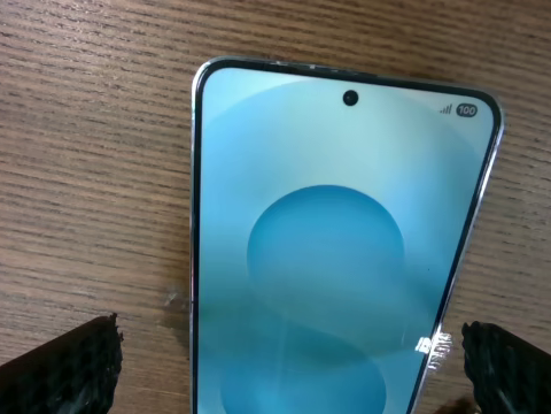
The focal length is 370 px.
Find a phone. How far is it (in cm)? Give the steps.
Location: (343, 154)
Edge pixels: (192, 235), (466, 239)
Size in pixels = sqrt((466 - 192)^2 + (239 - 235)^2) = 274 px
True size ≈ 7.2 cm
Distance from the camera = focal length * true size / size in pixels = 370 * 7.2 / 274 = 9.7 cm
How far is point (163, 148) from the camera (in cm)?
9.7
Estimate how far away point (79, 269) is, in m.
0.109
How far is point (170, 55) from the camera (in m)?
0.089
